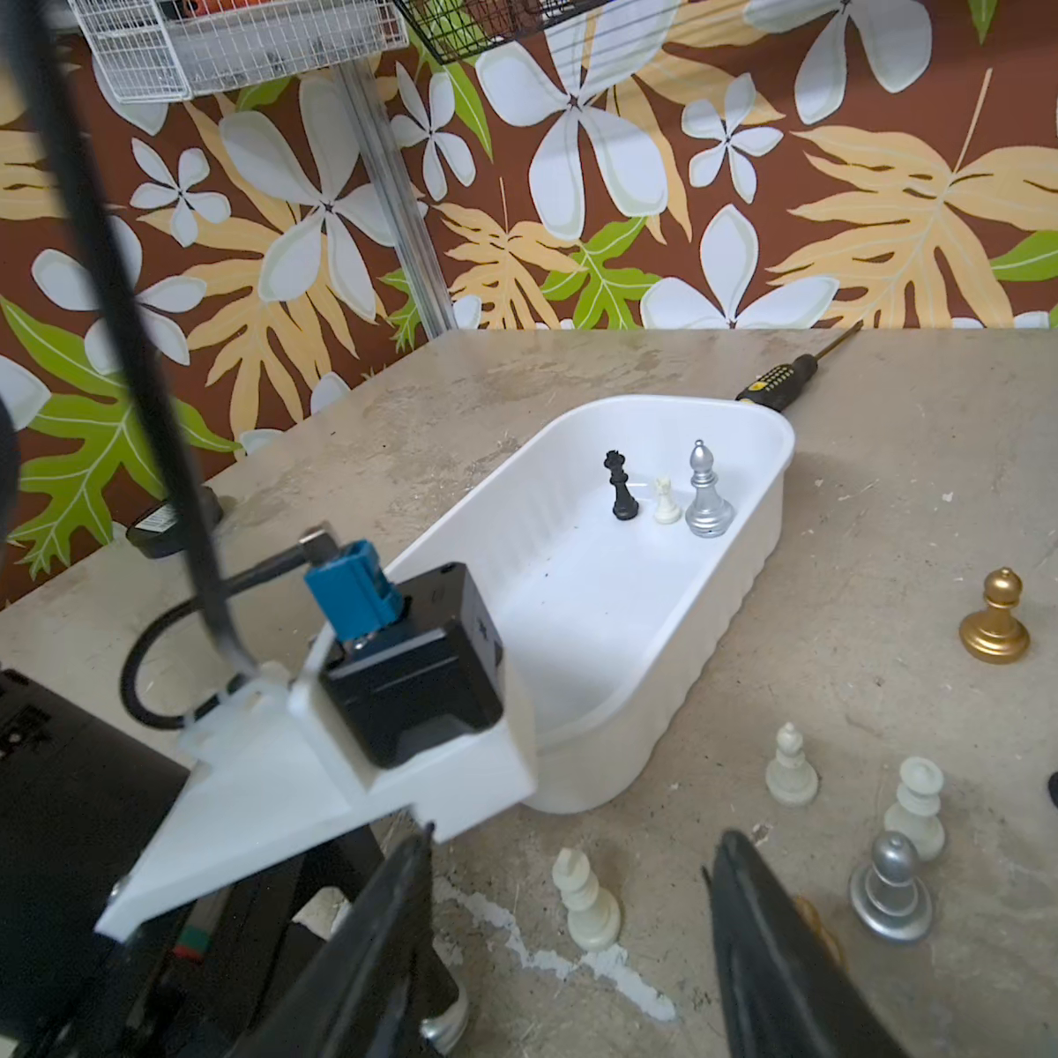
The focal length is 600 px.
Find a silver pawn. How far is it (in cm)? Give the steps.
Pixel: (885, 890)
Edges: (852, 902), (920, 880)
Apparent size = sqrt((920 - 852)^2 + (902 - 880)^2) = 71 px
Actual size ≈ 2.4 cm
Distance = focal length * actual size / apparent size = 600 * 2.4 / 71 = 20.3 cm
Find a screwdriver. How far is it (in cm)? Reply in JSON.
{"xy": [786, 383], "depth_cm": 45.3}
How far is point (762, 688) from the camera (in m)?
0.281
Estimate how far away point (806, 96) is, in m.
0.504
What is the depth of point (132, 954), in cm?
11.7
